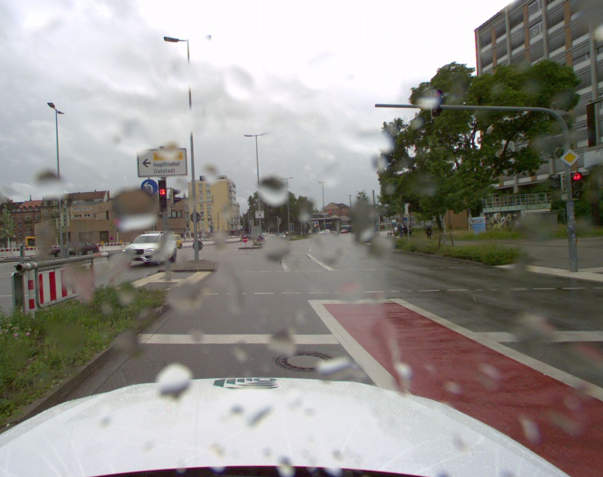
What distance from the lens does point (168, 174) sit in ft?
41.5

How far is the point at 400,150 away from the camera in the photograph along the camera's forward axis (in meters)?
49.0

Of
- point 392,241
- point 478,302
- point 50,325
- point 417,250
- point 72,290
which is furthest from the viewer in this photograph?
point 392,241

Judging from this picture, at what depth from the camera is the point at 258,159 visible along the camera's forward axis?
4154cm

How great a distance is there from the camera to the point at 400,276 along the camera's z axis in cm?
1354

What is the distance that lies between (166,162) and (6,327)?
8339 mm

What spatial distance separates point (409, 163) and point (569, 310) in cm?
4559

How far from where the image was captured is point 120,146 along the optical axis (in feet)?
39.3

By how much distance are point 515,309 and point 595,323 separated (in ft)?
3.88

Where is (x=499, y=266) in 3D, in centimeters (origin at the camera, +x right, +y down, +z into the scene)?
(748, 108, 1648)

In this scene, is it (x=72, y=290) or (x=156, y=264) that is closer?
(x=72, y=290)

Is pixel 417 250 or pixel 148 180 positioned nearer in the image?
pixel 148 180

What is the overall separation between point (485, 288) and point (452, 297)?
2.08 meters

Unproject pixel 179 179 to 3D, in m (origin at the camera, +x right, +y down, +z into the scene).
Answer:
(-4.39, -2.07, 13.11)

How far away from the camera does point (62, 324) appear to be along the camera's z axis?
540 cm

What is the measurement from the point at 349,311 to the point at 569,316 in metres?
3.56

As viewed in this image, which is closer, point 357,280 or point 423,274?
point 357,280

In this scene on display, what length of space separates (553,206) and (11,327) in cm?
3930

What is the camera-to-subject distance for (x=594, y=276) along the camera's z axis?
41.5ft

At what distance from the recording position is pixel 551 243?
25865 millimetres

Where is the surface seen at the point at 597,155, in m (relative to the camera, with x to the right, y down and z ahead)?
(23.52, -6.70, 35.68)

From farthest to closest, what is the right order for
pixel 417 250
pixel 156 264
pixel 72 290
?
pixel 417 250 > pixel 156 264 > pixel 72 290

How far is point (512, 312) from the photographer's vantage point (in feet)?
25.2
